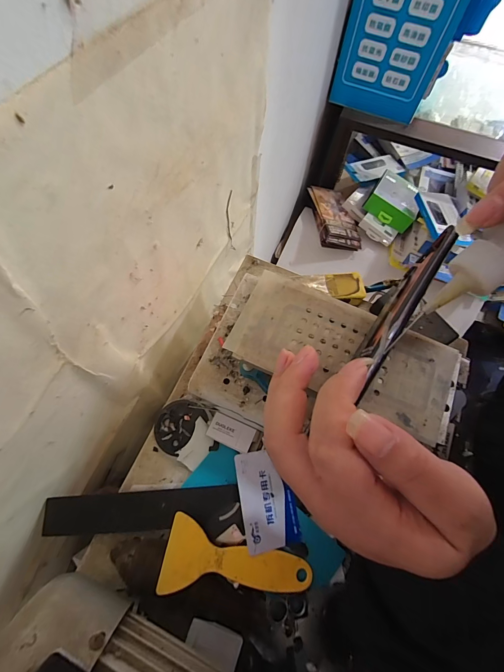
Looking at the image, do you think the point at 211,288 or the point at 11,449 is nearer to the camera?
the point at 11,449

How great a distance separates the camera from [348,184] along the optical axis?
3.586 feet

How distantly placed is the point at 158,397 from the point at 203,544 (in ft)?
0.778

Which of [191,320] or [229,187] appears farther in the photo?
[191,320]

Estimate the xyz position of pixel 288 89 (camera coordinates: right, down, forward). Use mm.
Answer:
(93, -623, 782)

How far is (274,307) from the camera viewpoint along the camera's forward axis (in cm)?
25.2

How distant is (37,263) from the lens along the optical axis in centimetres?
20.1

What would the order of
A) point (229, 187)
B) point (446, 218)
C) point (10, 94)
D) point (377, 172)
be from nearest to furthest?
1. point (10, 94)
2. point (229, 187)
3. point (446, 218)
4. point (377, 172)

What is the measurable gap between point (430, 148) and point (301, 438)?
94.8 cm

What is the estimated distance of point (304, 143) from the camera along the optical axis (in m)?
0.915

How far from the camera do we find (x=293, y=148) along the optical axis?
0.927 meters

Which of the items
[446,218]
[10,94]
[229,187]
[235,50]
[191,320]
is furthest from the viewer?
[446,218]

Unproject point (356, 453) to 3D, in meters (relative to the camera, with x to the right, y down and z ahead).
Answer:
(0.044, 0.049, 0.129)

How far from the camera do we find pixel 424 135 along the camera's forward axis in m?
0.794

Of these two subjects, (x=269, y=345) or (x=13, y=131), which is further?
(x=269, y=345)

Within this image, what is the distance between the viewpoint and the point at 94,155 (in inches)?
8.18

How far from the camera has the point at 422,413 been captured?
226 millimetres

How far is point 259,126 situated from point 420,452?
47.7 centimetres

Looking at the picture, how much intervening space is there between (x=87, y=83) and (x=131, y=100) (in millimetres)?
40

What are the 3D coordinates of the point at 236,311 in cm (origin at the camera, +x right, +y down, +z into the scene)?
(-1.5, -2.4, 30.8)

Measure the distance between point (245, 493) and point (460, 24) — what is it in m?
1.003

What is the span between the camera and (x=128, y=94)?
214 mm

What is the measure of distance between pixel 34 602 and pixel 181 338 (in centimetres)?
33.7
